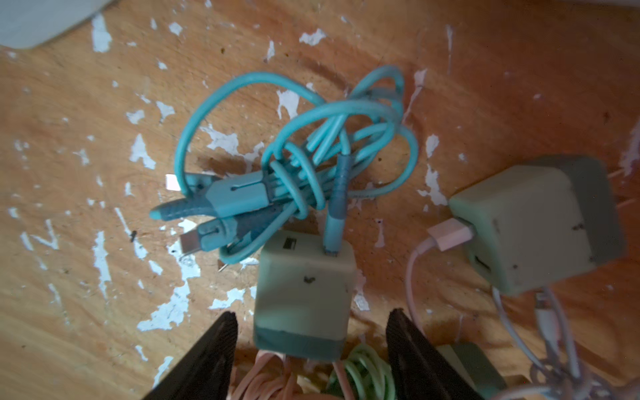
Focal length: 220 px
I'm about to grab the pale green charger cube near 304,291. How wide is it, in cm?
About 3.9 centimetres.
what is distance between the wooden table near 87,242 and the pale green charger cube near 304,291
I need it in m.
roughly 0.127 metres
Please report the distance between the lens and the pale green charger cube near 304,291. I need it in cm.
Approximately 9.1 centimetres.
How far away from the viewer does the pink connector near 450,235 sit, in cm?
About 9.5 centimetres.
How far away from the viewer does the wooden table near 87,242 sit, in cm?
I'd say 12.5 centimetres.
